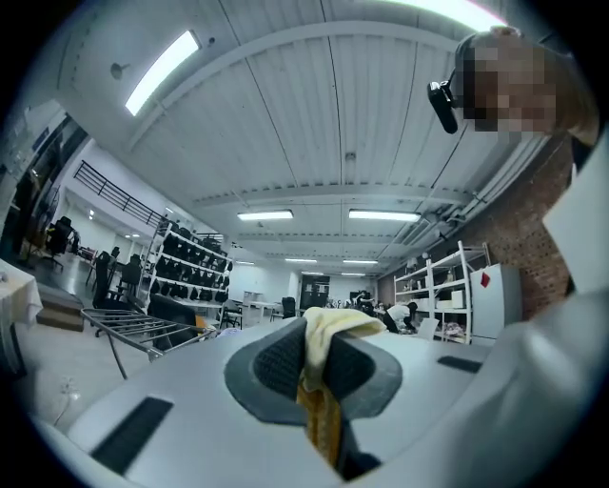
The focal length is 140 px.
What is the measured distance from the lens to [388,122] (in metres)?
1.167

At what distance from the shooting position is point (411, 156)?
148.5cm

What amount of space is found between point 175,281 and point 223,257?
1433 millimetres

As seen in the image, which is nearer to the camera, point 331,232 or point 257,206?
point 257,206

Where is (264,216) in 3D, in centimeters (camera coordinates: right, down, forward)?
(-84.4, -55.3, 270.7)

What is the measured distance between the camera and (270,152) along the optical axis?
5.748 ft

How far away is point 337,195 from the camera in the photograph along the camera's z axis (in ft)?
7.213

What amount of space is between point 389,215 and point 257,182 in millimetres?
2346

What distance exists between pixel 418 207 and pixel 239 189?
355.0 cm

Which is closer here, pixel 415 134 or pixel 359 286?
pixel 415 134

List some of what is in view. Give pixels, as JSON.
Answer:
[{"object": "yellow garment", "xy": [327, 328]}]

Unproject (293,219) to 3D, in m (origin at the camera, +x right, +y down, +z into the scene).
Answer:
(-0.338, -0.628, 3.493)

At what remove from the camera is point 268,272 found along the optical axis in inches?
208.90

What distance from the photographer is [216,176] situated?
7.286 feet

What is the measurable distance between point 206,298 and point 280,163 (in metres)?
3.306

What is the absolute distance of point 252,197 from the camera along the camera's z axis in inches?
99.79

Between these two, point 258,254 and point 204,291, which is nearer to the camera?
point 204,291

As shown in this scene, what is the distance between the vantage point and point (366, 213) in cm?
223.8
